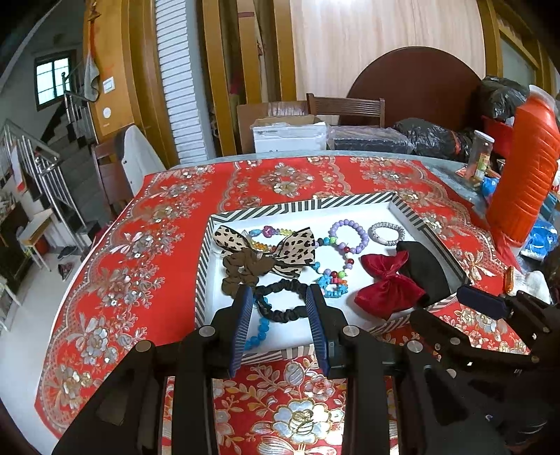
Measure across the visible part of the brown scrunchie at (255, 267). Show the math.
True span ≈ 6.6 cm
Opposite edges: (222, 281), (269, 256)
Span in the image = √((269 - 222)² + (281 - 256)²) = 53 px
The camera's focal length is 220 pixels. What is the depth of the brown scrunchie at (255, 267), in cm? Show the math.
Distance from the camera = focal length · true span / span in the image = 220 · 6.6 / 53 = 27.4 cm
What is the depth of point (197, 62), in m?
0.824
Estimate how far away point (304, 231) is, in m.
0.261
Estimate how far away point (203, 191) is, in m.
0.482
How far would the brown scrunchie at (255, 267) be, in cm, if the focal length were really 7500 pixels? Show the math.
Distance from the camera = focal length · true span / span in the image = 7500 · 6.6 / 53 = 934.0 cm
